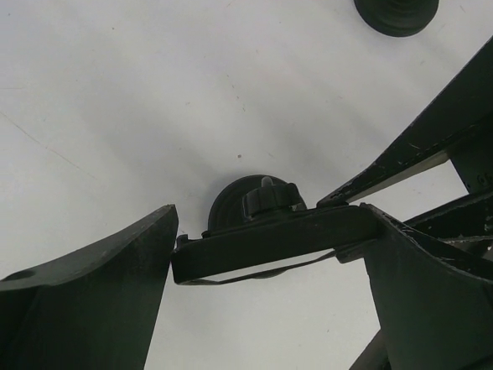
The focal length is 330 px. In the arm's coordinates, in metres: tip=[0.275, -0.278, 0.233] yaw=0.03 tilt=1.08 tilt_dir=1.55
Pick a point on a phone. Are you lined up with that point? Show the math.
Phone: at (269, 247)
Spot straight below the gripper: (266, 215)
Gap right in the image: about -0.001 m
Gap up in the image: about -0.014 m
Image right, in the arm's axes = (cos(yaw), sin(yaw)) = (cos(0.03), sin(0.03)) = (1.000, 0.030)
Image up, in the arm's axes = (-sin(yaw), cos(yaw)) = (-0.030, 1.000)
Move = gap right * image right + gap up * image up = -0.001 * (1.000, 0.030) + (-0.014) * (-0.030, 1.000) = (-0.001, -0.014) m
Target = tip + move = (0.275, -0.278) + (-0.001, -0.014) = (0.274, -0.292) m
Distance to move = sqrt((-0.001)^2 + (-0.014)^2) = 0.014 m
Lined up (within 0.02 m)? 0.014 < 0.02, so yes
